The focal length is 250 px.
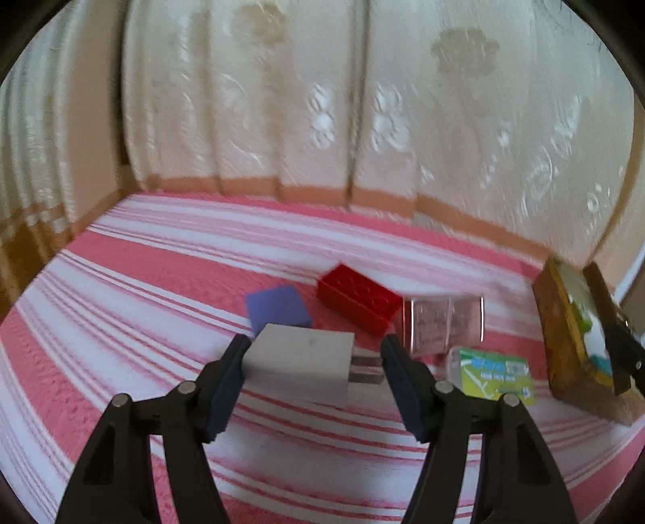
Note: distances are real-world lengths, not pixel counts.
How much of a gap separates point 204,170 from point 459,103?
372 millimetres

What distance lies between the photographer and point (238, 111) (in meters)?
0.261

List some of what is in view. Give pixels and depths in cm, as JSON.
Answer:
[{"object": "striped tabletop", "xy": [121, 323], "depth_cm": 15.8}, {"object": "white charger", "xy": [298, 365], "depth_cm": 9.5}, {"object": "striped cloth", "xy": [161, 282], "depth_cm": 19.9}]

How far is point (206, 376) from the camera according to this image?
8.1 centimetres

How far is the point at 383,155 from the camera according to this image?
0.263 metres

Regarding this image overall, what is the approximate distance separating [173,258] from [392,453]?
25.7 centimetres

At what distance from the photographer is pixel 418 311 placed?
0.157 m

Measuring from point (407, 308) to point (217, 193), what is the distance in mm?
325

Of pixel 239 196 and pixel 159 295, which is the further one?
pixel 239 196

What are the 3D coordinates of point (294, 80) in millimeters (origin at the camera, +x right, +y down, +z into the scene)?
(-24, -223, 216)

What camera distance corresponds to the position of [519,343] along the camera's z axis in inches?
6.94

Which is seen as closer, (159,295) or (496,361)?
(496,361)

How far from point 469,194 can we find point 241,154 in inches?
12.68

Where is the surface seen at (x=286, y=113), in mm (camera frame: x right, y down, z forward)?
(-35, -196, 251)

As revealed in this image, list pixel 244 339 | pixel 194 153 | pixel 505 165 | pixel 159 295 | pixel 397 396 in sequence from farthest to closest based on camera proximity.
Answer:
1. pixel 194 153
2. pixel 505 165
3. pixel 159 295
4. pixel 244 339
5. pixel 397 396

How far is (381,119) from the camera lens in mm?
231

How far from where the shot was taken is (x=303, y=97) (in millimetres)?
232

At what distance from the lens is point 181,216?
29.4 centimetres
